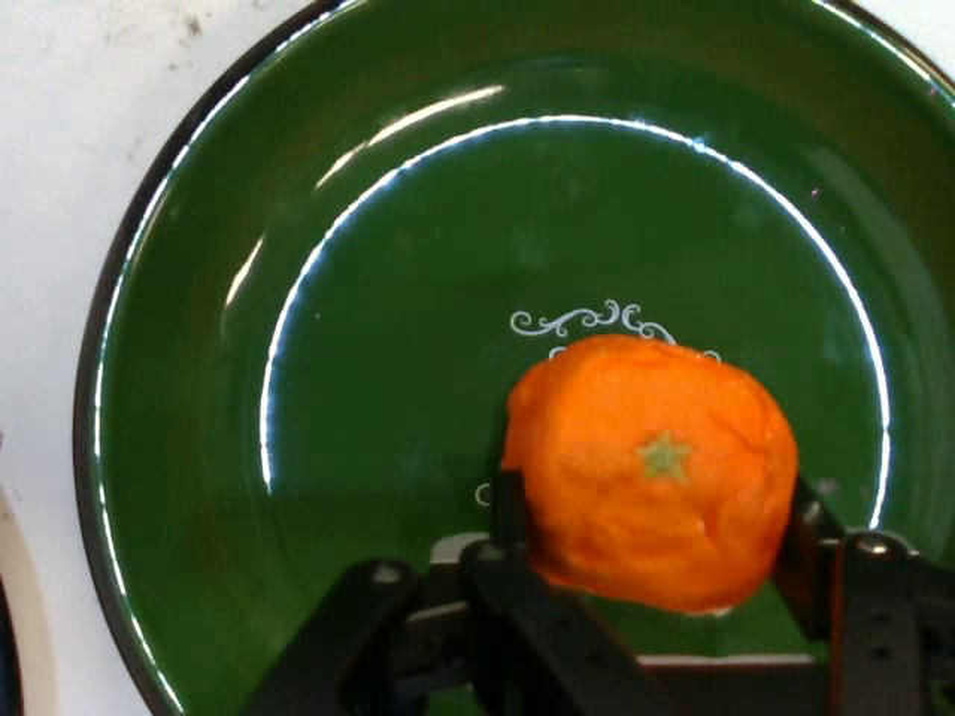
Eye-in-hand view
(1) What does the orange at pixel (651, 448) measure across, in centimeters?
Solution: 5.7 cm
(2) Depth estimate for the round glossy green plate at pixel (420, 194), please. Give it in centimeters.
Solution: 23.1 cm
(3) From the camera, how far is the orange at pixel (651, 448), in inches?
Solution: 6.3 in
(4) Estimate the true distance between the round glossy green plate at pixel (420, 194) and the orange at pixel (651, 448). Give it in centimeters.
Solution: 10.3 cm
